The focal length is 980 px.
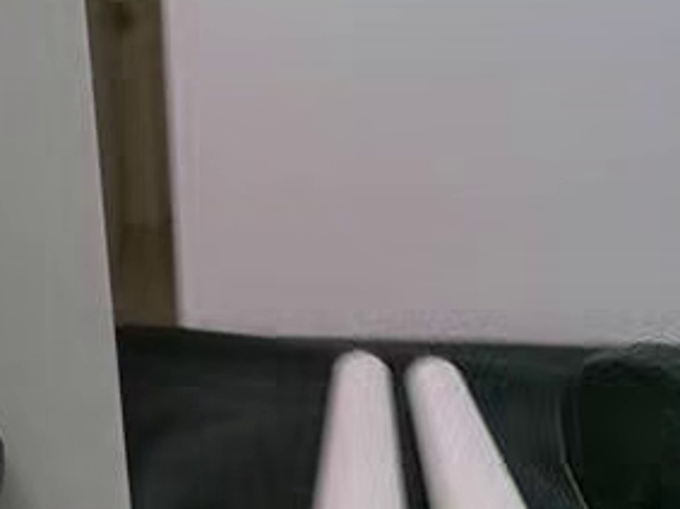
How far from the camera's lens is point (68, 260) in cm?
10.7

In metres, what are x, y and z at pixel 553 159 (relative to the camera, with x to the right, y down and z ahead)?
(0.116, -0.052, 0.569)

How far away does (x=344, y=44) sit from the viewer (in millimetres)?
579

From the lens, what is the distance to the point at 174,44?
593 millimetres

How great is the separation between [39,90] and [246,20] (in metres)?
0.497

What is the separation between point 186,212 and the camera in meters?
0.614

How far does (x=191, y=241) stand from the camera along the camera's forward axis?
2.027 ft

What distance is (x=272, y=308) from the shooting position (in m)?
0.619

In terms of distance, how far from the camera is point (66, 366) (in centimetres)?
10.6

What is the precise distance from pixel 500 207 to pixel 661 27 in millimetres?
122

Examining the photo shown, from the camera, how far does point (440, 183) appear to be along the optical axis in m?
0.584

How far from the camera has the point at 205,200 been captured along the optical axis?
2.004 feet

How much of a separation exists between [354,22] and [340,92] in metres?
0.039

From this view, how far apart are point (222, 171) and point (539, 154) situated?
0.185 m

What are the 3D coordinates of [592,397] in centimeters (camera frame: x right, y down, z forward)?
(2.5, 1.4, 10.0)

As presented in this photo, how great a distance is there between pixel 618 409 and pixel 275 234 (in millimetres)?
520

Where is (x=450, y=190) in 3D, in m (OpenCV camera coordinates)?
(0.062, -0.036, 0.583)
